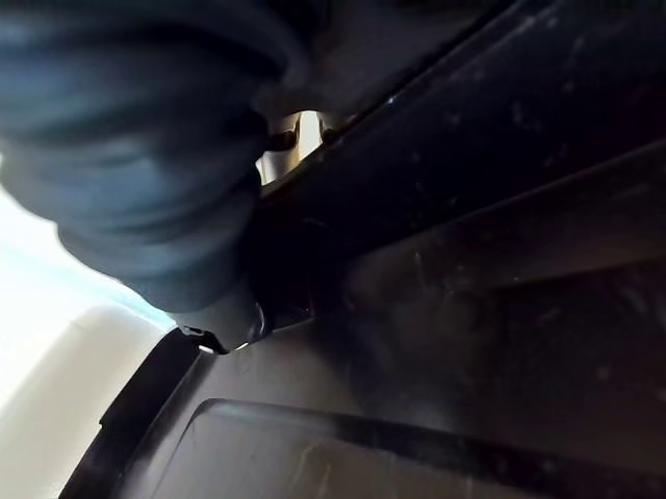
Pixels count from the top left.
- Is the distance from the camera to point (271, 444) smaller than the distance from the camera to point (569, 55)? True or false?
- false
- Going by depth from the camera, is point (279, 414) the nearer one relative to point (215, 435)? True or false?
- true
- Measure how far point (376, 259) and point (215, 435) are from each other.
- 9.3 centimetres
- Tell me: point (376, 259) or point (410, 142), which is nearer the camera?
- point (410, 142)
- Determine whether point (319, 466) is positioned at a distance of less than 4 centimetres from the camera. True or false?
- false
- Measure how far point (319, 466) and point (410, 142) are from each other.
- 7.2 centimetres
